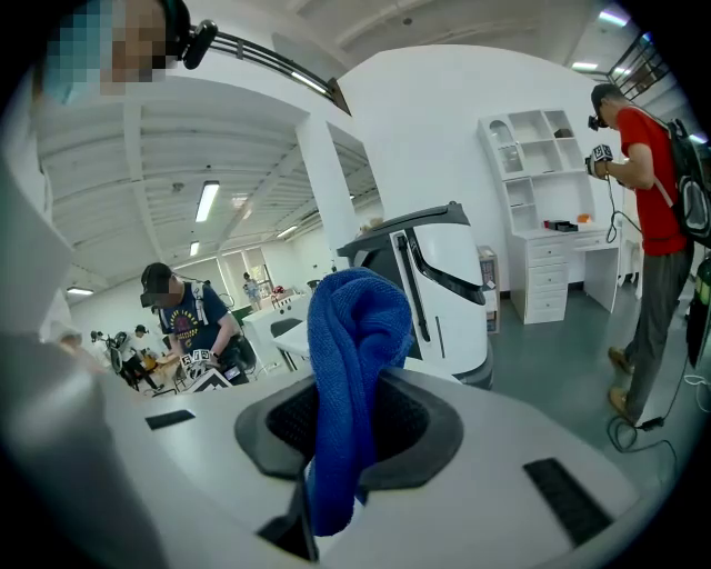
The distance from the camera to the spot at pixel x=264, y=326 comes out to 3.1 m.
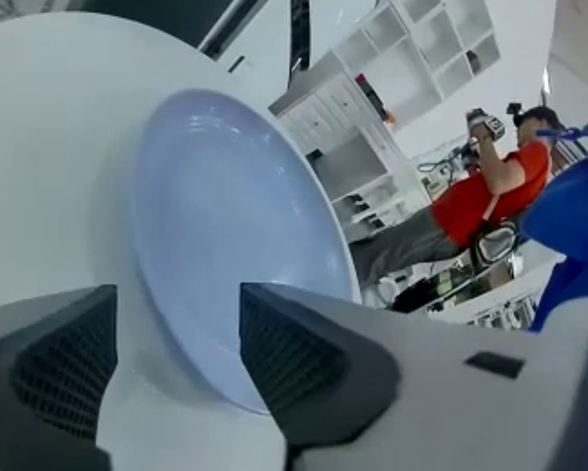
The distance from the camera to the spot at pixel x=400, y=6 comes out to 1.5 m.
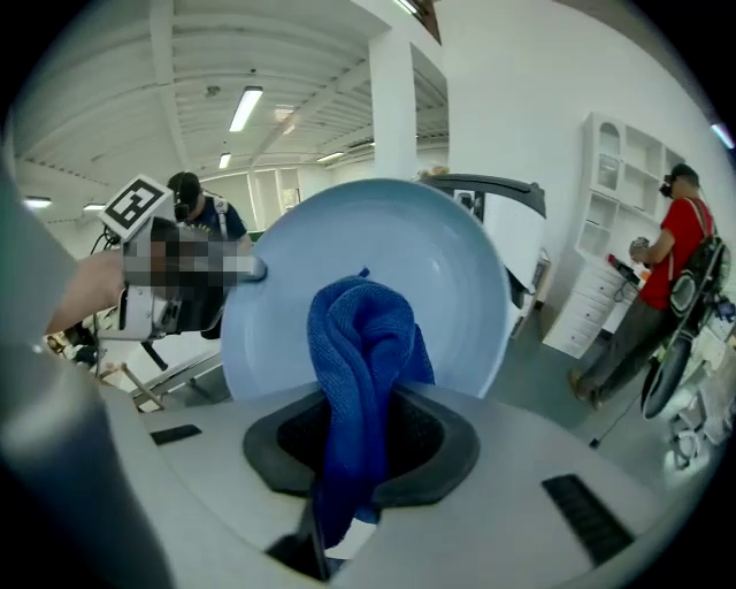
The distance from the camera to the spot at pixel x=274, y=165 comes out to 4.2 m.
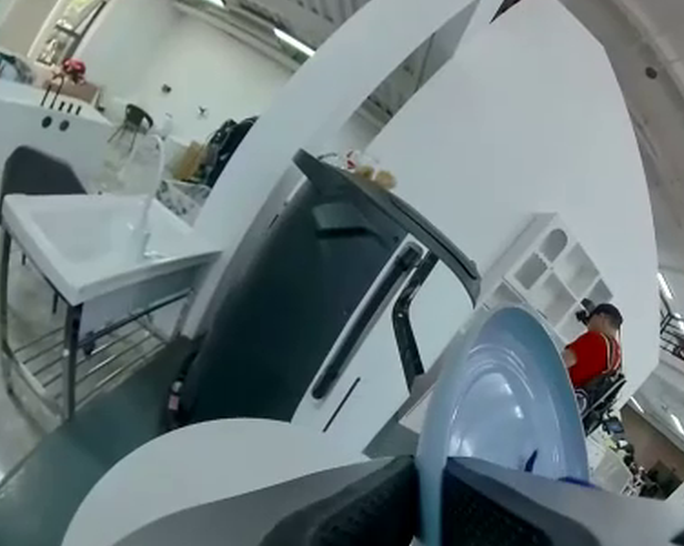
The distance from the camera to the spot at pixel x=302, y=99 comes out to 1.1 m.
